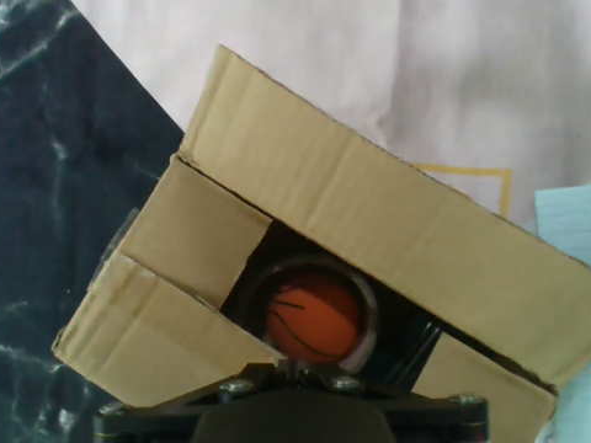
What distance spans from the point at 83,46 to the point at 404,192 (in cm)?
29.2

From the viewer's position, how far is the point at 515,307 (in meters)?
0.231

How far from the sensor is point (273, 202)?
24.9cm

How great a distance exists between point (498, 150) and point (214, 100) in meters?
0.226

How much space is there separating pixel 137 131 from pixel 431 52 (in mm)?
217

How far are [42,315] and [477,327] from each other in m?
0.306

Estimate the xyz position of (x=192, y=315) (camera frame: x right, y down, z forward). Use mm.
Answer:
(-46, 42, 248)

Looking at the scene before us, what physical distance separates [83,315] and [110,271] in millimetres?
23

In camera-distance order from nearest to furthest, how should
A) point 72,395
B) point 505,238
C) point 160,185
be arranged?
point 505,238 → point 160,185 → point 72,395

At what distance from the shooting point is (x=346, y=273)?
335 mm

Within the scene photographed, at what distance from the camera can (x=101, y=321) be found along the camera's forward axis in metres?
0.252

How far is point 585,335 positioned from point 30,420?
36.4 centimetres

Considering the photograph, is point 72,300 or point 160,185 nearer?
point 160,185

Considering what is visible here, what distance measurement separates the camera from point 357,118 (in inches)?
15.41

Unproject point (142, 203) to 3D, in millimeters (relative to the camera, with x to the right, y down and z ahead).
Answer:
(-110, -13, 399)

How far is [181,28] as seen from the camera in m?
0.403

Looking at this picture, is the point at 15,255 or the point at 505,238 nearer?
the point at 505,238

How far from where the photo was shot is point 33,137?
16.01 inches

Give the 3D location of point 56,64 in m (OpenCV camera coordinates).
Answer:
(-0.174, -0.114, 0.408)

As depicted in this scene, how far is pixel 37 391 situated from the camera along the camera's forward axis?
401mm

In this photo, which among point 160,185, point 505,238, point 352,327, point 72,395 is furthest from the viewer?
point 72,395

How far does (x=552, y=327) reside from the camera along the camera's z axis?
23.0 centimetres

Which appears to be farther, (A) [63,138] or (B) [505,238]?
(A) [63,138]
